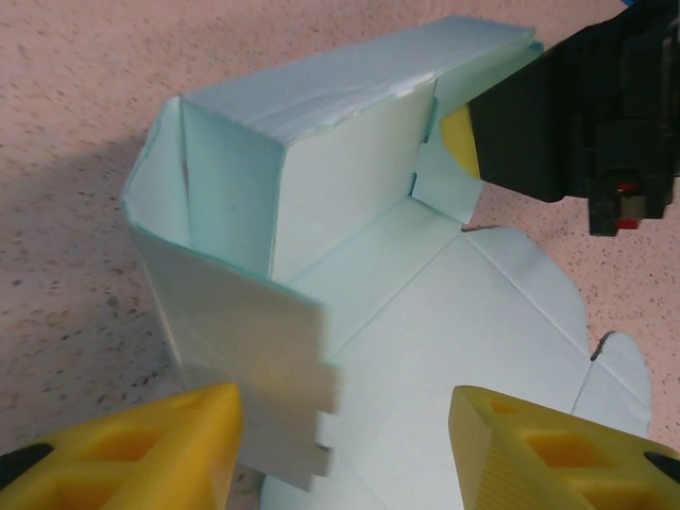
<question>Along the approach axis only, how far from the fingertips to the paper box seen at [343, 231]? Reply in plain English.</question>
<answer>13.4 centimeters more.</answer>
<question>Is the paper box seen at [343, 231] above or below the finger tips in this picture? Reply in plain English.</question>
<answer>The paper box seen at [343, 231] appears above the finger tips in the picture.</answer>
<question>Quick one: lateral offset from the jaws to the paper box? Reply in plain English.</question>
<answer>Estimate: 0.2 centimeters to the left.</answer>
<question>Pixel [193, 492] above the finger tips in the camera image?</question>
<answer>No.</answer>
